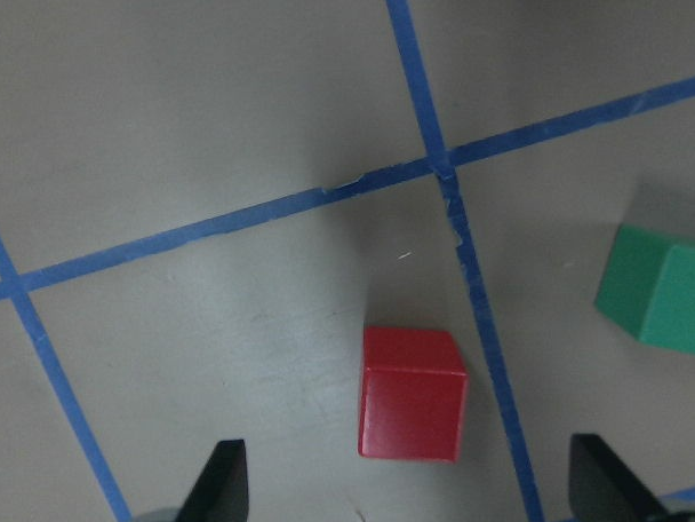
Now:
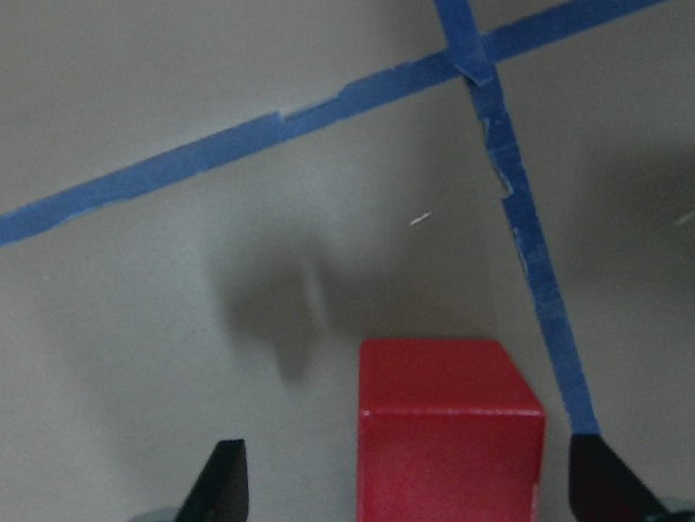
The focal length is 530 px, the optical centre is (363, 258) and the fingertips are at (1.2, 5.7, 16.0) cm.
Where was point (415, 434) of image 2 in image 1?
[393, 383]
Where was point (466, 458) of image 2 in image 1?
[421, 399]
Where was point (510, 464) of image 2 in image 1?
[446, 403]
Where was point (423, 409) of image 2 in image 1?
[399, 368]
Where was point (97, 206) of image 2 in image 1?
[206, 236]
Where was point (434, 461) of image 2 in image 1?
[403, 400]
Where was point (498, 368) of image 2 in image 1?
[446, 347]
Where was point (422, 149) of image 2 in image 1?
[408, 214]
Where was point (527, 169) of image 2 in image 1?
[471, 230]
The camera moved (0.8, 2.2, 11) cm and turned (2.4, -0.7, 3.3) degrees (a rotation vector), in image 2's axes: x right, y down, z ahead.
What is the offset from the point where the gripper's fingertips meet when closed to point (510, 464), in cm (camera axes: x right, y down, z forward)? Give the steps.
Match in image 1: (446, 403)
Lens distortion: small
With the camera's turn undone = (446, 403) rotated by (-2.4, 0.7, -3.3) degrees = (463, 422)
Disparity in x = 463 - 510 = -47 px
Pixels from centre = 463 - 363 = 100 px
Depth = (focal length * move right - pixels from centre * move ahead) / disparity = (530 * 0.8 - 100 * 11) / (-47) = (424 - 1100) / (-47) = -676 / (-47) = 14.4 cm
Right of the camera = (x - centre x) * depth / focal length = (510 - 363) * 14.4 / 530 = 4.0 cm
Down from the camera = (y - centre y) * depth / focal length = (464 - 258) * 14.4 / 530 = 5.6 cm
From the fingertips = (right, down, depth) - fingertips = (4.0, 5.6, 14.4) - (1.2, 5.7, 16.0) = (2.8, -0.1, -1.6) cm
Between the fingers? maybe
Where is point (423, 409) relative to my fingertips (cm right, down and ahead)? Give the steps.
Match in image 1: (399, 368)
Lens distortion: small
With the camera's turn undone = (399, 368) rotated by (-2.4, 0.7, -3.3) degrees = (413, 389)
Disparity in y = 389 - 409 = -20 px
Pixels from centre = 389 - 258 = 131 px
Depth = (focal length * move down - pixels from centre * move ahead) / disparity = (530 * 2.2 - 131 * 11) / (-20) = (1166 - 1441) / (-20) = -275 / (-20) = 13.8 cm
Right of the camera = (x - centre x) * depth / focal length = (423 - 363) * 13.8 / 530 = 1.6 cm
Down from the camera = (y - centre y) * depth / focal length = (409 - 258) * 13.8 / 530 = 3.9 cm
From the fingertips = (right, down, depth) - fingertips = (1.6, 3.9, 13.8) - (1.2, 5.7, 16.0) = (0.4, -1.8, -2.2) cm
Between the fingers? no
